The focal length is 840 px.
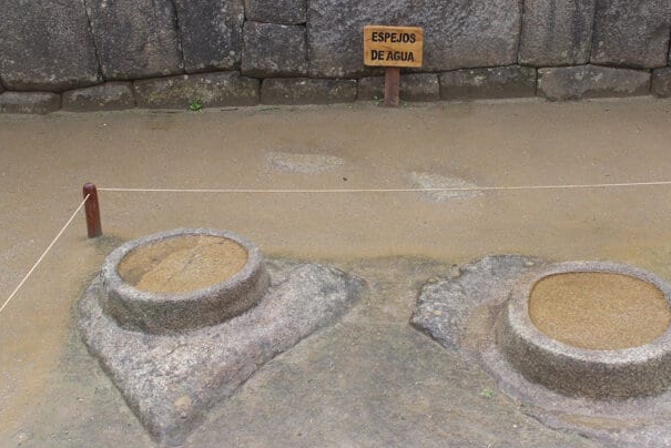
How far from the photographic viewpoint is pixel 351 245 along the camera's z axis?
458cm

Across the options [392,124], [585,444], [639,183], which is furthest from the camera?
[392,124]

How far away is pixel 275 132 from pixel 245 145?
0.27 metres

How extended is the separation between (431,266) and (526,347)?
1.03 m

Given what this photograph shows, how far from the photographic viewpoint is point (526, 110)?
20.0 feet

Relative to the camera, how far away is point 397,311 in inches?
157

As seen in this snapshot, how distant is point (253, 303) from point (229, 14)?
281 cm

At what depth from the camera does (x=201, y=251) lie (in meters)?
4.11

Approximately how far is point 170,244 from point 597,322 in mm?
2053

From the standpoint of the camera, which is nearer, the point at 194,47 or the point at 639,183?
the point at 639,183

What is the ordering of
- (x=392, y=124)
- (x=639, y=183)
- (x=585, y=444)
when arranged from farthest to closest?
1. (x=392, y=124)
2. (x=639, y=183)
3. (x=585, y=444)

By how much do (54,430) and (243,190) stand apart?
81.6 inches

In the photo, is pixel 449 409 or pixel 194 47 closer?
pixel 449 409

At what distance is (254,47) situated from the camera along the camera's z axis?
6068 mm

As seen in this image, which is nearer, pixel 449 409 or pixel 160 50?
pixel 449 409

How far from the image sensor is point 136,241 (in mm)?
4245

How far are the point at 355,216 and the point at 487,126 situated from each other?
1.53 m

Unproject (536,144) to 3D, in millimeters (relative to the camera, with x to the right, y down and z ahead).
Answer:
(1353, -534, 5595)

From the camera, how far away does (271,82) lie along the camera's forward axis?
6222 mm

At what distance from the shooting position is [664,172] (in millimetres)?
5162

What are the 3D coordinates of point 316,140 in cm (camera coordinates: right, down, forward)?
(-13, -57, 576)

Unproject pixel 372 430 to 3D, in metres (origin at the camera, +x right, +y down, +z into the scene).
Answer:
(0.14, 0.79, 3.27)

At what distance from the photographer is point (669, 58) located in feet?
20.0
